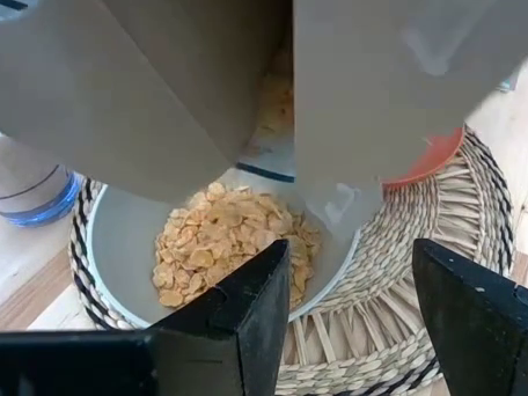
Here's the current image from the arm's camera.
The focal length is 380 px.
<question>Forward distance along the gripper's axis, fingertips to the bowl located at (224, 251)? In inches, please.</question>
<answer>~5.0 in</answer>
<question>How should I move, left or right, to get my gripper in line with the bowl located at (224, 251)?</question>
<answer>Left</answer>
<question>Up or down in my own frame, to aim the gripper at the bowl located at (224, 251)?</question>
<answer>Down</answer>
